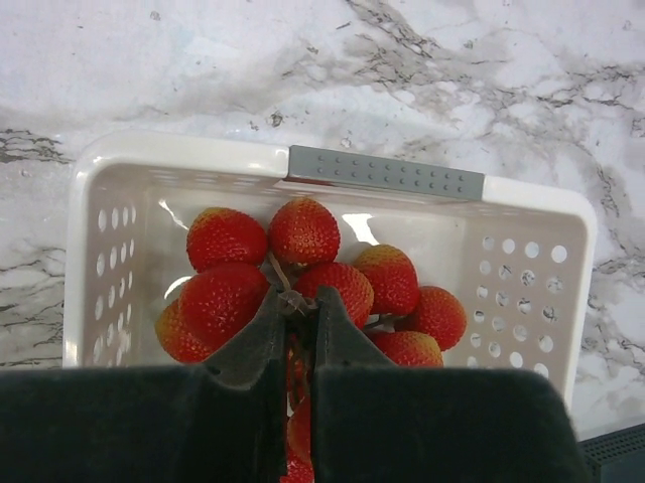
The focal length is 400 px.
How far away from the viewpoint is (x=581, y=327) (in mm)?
181

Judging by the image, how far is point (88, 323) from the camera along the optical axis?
125mm

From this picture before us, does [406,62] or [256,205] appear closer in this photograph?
[256,205]

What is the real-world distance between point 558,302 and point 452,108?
0.130 metres

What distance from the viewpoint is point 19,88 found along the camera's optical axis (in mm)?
178

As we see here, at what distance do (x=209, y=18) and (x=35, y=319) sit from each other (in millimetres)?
172

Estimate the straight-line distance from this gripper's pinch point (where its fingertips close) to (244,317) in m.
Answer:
0.028

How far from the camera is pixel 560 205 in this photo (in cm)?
16.9

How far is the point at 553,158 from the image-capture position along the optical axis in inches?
10.68

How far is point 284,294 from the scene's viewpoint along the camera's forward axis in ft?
0.439

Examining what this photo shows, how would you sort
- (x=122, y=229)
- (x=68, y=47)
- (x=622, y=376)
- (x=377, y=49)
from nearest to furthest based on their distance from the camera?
(x=122, y=229) < (x=68, y=47) < (x=377, y=49) < (x=622, y=376)

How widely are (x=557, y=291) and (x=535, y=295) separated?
0.042ft

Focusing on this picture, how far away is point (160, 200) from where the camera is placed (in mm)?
198

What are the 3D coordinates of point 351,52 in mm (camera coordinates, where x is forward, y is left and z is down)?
(221, -14, -108)

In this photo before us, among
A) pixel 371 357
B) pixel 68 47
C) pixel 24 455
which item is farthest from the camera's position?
pixel 68 47

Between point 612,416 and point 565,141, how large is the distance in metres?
0.226

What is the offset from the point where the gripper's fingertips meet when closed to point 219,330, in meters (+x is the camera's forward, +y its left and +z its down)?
(0.005, 0.036, 0.014)

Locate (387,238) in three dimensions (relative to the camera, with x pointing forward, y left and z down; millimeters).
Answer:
(236, -37, -3)

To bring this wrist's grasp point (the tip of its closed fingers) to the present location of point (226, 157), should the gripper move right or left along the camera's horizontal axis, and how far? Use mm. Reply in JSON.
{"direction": "left", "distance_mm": 26}

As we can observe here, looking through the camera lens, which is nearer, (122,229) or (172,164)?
(172,164)

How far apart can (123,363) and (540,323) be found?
19.9 cm

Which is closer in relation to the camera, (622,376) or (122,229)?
(122,229)

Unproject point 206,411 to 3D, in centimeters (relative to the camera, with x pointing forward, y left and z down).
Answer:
(4.2, 1.3, 1.8)

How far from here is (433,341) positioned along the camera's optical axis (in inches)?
7.15

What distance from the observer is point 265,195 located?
0.207m

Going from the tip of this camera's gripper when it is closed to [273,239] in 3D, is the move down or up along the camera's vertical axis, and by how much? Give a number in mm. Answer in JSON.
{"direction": "up", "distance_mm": 22}

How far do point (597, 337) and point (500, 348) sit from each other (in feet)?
0.462
